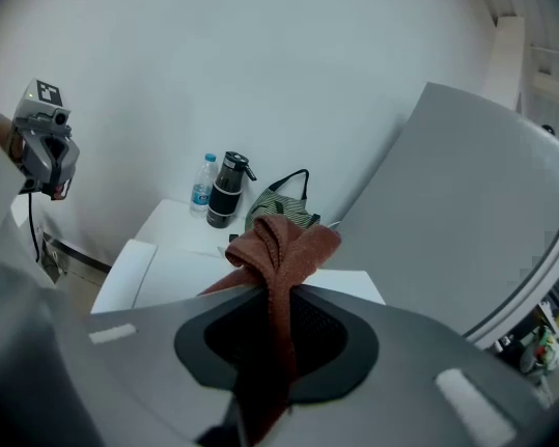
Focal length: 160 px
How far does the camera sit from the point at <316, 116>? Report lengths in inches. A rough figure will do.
It's about 16 in away.
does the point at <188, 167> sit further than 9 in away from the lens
Yes
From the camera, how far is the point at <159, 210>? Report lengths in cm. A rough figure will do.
46 cm or so.
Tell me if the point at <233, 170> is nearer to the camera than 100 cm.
Yes
